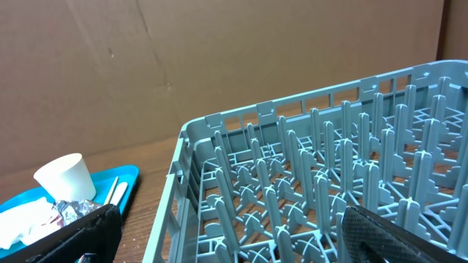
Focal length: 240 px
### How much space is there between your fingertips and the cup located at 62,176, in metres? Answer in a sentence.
The gap from the gripper tips to the cup located at 62,176 is around 0.406 m.

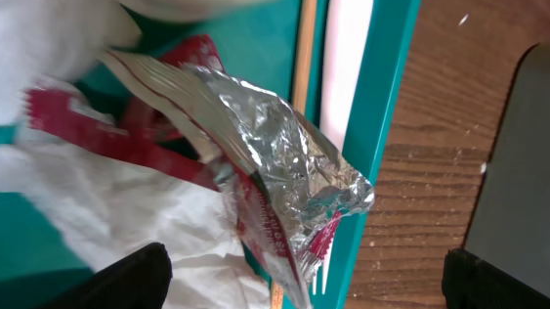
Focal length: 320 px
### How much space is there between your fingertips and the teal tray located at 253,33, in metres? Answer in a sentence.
The gap from the gripper tips to the teal tray located at 253,33 is around 0.098 m.

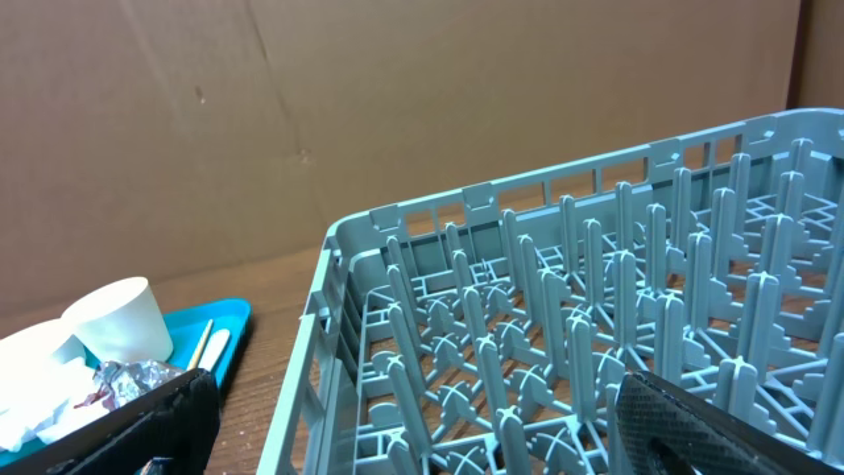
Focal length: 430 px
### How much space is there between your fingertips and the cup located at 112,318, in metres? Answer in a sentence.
The gap from the gripper tips to the cup located at 112,318 is around 0.407 m.

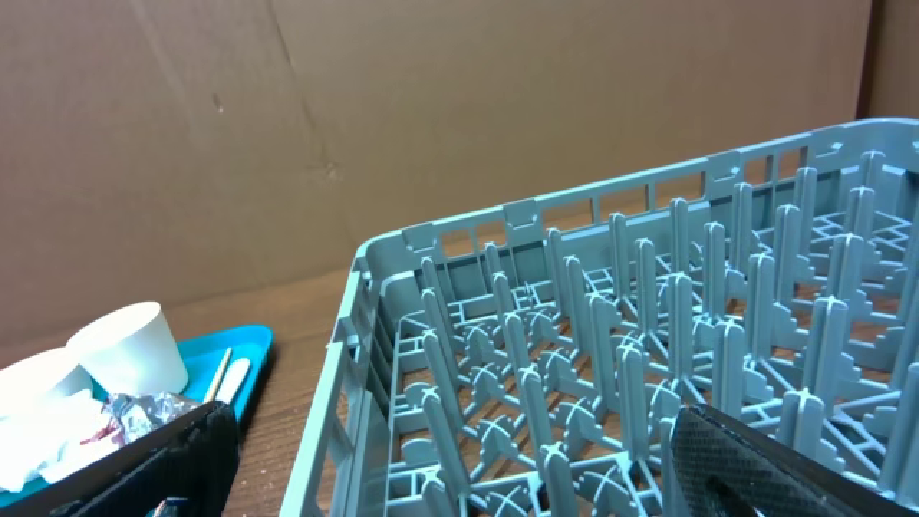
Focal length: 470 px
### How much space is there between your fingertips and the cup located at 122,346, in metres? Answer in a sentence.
The gap from the gripper tips to the cup located at 122,346 is around 0.406 m.

